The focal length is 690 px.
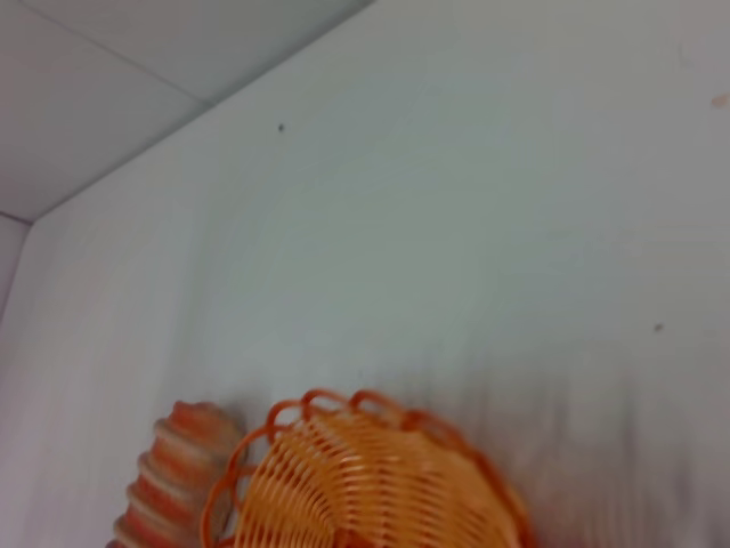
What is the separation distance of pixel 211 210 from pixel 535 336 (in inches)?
11.83

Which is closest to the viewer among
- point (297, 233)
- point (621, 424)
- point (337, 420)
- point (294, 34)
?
point (621, 424)

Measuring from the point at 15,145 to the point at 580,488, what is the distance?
61.7 cm

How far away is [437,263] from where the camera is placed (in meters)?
0.307

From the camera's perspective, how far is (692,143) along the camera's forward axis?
23.5cm

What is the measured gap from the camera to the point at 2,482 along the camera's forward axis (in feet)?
2.071

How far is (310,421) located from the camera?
0.941 ft

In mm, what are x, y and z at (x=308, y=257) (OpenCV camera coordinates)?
(-36, -10, 382)

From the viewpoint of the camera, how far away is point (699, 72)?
0.241 metres

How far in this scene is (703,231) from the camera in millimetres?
223

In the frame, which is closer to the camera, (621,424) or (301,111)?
(621,424)

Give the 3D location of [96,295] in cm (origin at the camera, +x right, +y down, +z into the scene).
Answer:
(-24.0, 1.7, 60.5)

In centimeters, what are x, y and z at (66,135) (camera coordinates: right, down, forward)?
(-27.3, -12.6, 62.4)

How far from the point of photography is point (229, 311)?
1.406 feet

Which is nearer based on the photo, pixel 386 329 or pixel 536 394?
pixel 536 394

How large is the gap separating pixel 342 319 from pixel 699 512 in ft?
0.614

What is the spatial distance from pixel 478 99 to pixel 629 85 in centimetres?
7.6

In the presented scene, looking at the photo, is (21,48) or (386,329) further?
(21,48)

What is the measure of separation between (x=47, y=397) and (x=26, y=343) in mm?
121

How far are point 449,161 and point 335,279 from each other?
8.6cm

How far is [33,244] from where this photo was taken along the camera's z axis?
2.650 feet

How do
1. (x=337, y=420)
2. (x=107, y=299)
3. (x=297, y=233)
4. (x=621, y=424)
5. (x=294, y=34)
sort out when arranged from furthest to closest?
1. (x=107, y=299)
2. (x=294, y=34)
3. (x=297, y=233)
4. (x=337, y=420)
5. (x=621, y=424)

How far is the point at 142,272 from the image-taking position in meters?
0.547
